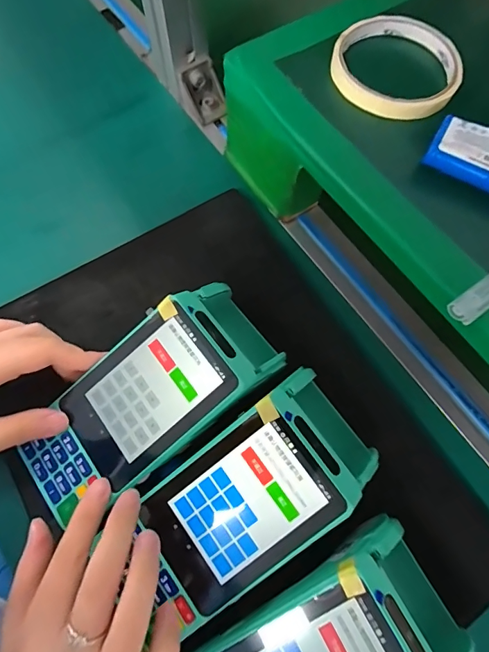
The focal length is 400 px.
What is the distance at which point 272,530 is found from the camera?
229 millimetres

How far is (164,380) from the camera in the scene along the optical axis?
0.249 m

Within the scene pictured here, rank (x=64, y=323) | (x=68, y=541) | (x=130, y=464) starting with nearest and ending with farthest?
1. (x=68, y=541)
2. (x=130, y=464)
3. (x=64, y=323)

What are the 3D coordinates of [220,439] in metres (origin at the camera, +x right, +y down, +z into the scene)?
(-0.014, 0.065, 0.237)

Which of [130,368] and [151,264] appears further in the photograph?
[151,264]

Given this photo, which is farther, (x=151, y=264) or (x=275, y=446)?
(x=151, y=264)

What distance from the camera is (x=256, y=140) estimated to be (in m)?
0.301

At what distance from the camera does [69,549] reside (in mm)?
222

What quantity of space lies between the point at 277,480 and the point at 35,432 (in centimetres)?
14.7

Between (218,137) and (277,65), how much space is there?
0.128 m

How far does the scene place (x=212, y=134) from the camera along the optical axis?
386 mm

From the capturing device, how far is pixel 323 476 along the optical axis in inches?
8.92

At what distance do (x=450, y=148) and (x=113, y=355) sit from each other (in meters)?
0.241

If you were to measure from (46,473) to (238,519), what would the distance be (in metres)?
0.122

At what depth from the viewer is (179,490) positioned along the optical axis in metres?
0.240

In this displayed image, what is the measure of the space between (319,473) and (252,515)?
0.146 ft

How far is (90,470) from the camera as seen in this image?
0.252m

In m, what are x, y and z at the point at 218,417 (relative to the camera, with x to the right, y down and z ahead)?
(-0.016, 0.053, 0.240)

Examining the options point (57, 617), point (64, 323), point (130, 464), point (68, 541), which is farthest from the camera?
point (64, 323)

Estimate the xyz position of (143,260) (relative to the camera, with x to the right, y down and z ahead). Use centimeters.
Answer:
(-8.4, -5.5, 32.8)

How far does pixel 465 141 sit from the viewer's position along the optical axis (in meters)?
0.230

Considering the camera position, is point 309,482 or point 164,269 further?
point 164,269

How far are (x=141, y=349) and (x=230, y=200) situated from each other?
163 mm
